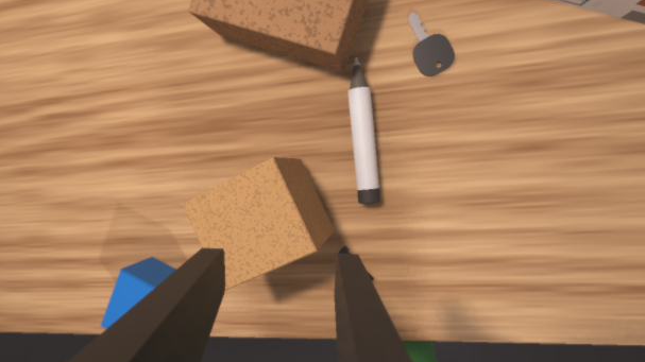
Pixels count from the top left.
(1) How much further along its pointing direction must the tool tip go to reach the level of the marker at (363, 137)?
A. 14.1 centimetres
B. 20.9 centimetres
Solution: A
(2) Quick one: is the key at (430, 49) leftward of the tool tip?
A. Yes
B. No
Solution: B
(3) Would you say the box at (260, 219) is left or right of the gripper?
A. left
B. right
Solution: A
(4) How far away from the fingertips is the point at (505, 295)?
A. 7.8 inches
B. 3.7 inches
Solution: A
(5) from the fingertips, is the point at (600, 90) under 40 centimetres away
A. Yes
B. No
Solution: A
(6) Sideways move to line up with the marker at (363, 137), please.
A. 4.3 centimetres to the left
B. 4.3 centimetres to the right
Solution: B
